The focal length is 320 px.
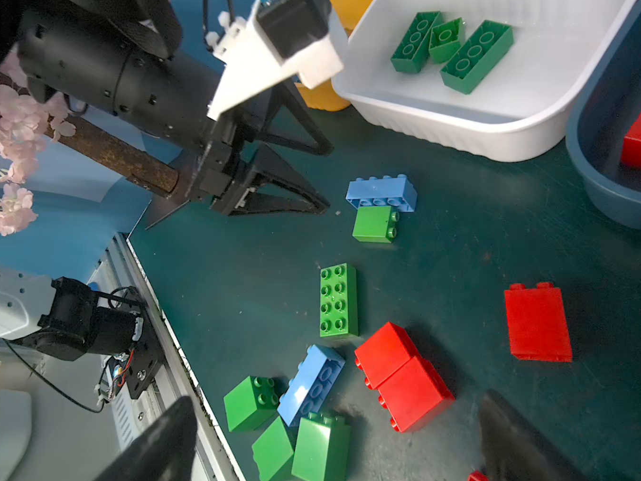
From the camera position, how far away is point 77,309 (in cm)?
43.9

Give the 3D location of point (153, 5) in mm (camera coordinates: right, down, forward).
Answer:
(-92, -122, 175)

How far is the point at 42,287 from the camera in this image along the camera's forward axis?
1.339 ft

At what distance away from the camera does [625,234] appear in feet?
0.687

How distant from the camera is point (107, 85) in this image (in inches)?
7.69

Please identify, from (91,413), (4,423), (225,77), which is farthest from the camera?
(4,423)

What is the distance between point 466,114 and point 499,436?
0.985 feet

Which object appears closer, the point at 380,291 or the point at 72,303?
the point at 380,291

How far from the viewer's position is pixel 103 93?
0.199m

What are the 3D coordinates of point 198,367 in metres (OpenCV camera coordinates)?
(-0.156, 0.151, 0.420)

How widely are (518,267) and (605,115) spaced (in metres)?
0.115

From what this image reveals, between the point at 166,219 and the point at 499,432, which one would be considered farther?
the point at 166,219

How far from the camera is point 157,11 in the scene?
0.178 metres

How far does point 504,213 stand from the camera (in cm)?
26.0

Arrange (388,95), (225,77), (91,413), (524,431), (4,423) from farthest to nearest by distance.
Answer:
(4,423)
(91,413)
(388,95)
(225,77)
(524,431)

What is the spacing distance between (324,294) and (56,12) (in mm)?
264

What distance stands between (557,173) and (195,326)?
44.7 cm

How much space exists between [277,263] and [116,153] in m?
0.383

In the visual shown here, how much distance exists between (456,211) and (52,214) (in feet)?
2.535

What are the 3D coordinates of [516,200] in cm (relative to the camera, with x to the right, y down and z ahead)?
(16.3, -3.2, 25.8)

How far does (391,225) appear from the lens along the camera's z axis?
0.311 meters

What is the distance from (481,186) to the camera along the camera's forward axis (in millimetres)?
280

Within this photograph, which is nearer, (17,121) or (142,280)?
(17,121)
